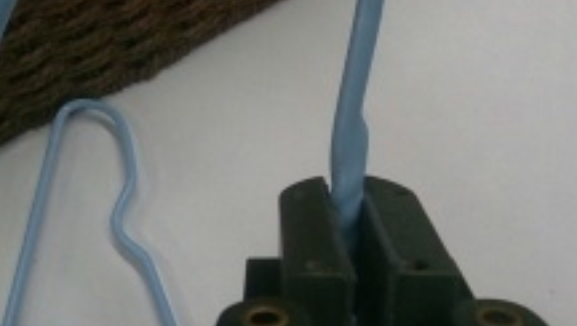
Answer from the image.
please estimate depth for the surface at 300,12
Approx. 312 millimetres.
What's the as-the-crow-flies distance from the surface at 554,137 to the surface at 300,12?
Approx. 141 millimetres.
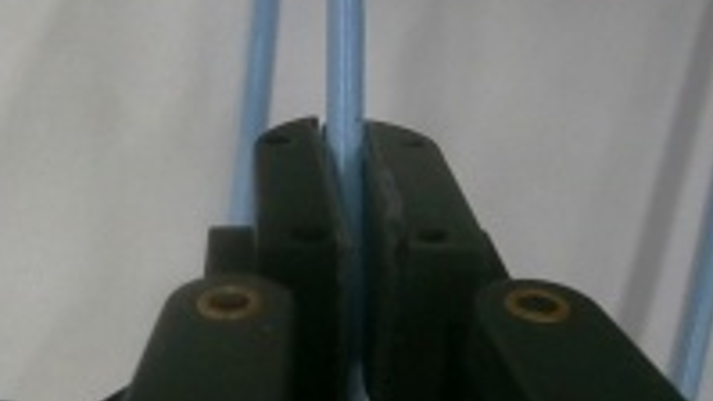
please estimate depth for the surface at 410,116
Approx. 158 millimetres.
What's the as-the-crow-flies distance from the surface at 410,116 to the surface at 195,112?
Approx. 43 millimetres.
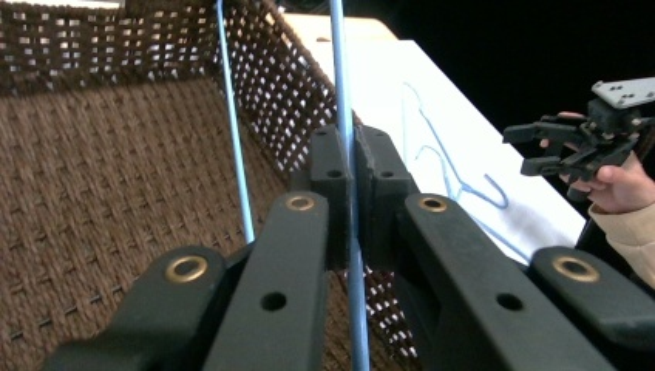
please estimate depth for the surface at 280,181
Approx. 327 millimetres.
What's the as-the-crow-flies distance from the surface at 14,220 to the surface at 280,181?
Approx. 193 millimetres.
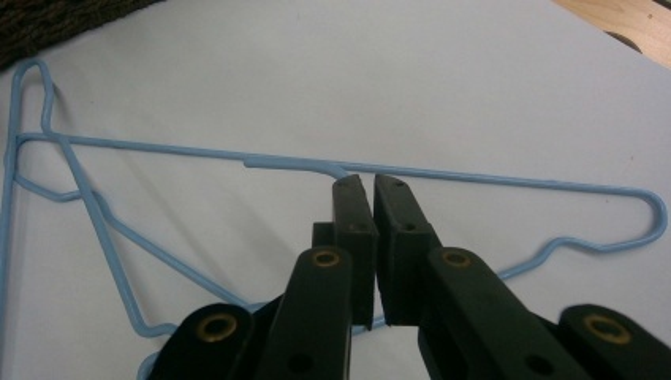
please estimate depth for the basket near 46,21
Approx. 230 millimetres.
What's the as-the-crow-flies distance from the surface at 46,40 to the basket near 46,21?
Approx. 14 millimetres.
